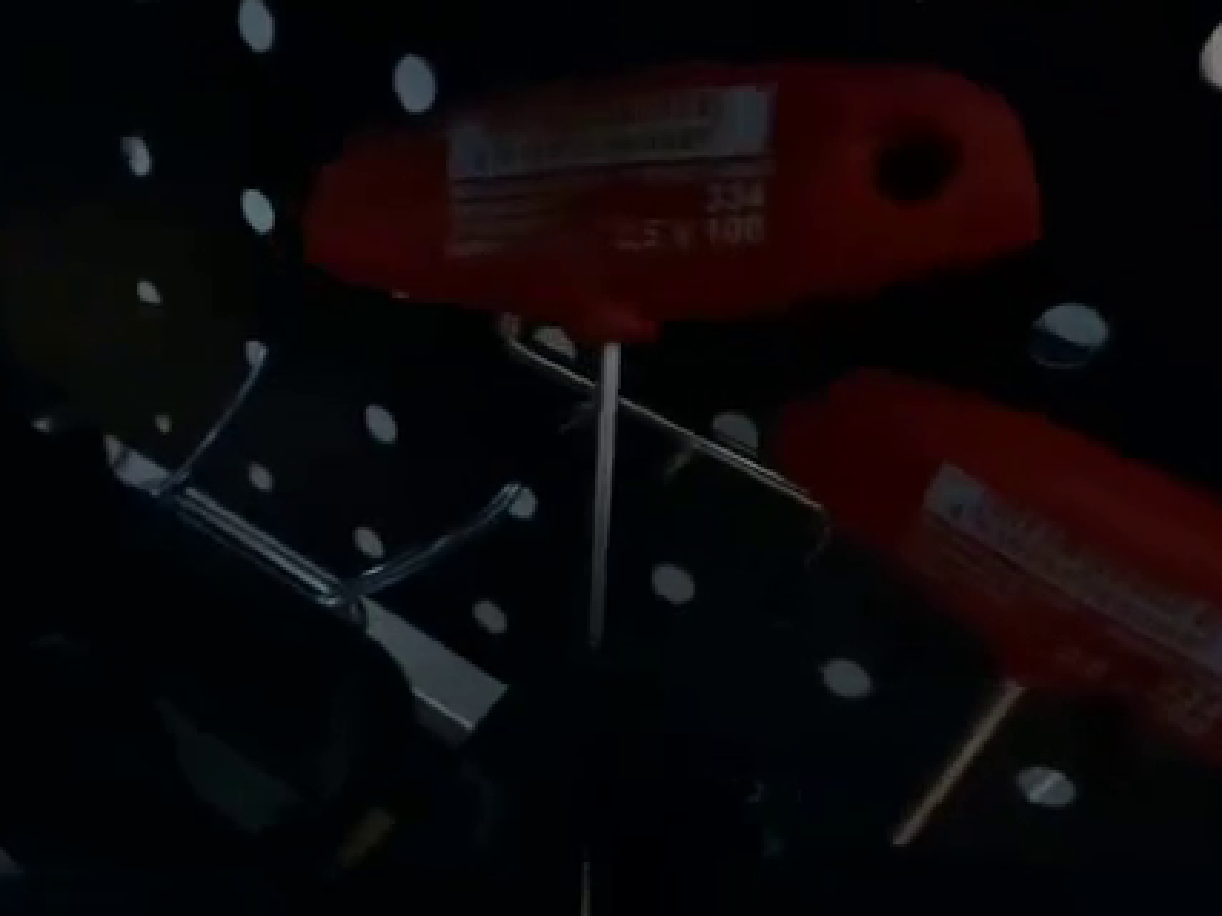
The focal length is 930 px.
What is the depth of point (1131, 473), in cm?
9.3
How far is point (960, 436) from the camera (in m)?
0.098
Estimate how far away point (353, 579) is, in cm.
20.6
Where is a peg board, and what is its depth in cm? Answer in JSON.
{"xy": [58, 176], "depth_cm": 19.3}
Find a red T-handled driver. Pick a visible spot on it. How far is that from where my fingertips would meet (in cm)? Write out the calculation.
Where the fingertips would meet: pixel (573, 677), depth ~ 10.9 cm
Red T-handled driver: pixel (1140, 599), depth ~ 9.0 cm
Forward = object depth - fingertip depth = 9.0 - 10.9 = -1.9 cm
Right of the fingertips ~ 5.4 cm
Down from the fingertips ~ -1.1 cm
Distance = sqrt(forward**2 + right**2 + down**2) = sqrt((-1.9)**2 + 5.4**2 + (-1.1)**2) = 5.8 cm
